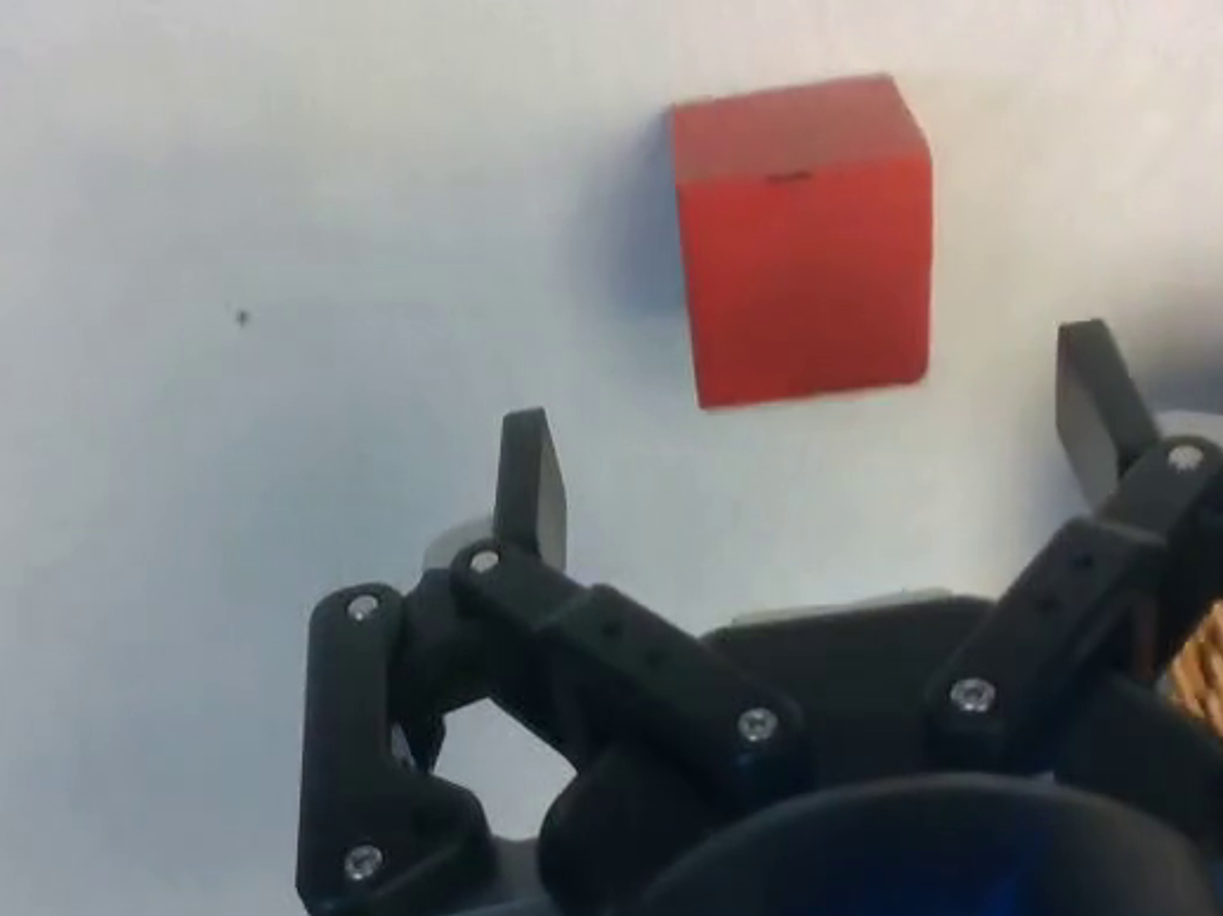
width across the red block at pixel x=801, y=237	5 centimeters
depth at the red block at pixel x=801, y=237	28 centimeters
